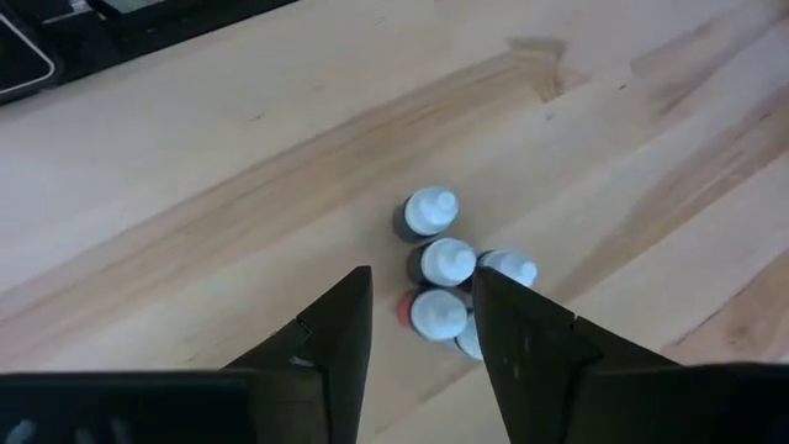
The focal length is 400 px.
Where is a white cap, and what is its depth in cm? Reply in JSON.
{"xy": [432, 205], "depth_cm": 13.9}
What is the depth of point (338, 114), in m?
0.183
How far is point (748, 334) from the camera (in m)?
0.206
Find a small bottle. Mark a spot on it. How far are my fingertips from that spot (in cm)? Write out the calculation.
Where the fingertips would meet: pixel (430, 289), depth ≈ 10.9 cm
Small bottle: pixel (432, 308), depth ≈ 13.8 cm
Forward = object depth - fingertip depth = 13.8 - 10.9 = 2.9 cm
Right of the fingertips ≈ 0.3 cm
Down from the fingertips ≈ 1.2 cm
Total distance = √(forward² + right² + down²) = √(2.9² + 0.3² + 1.2²) = 3.2 cm
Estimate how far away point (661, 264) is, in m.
0.203
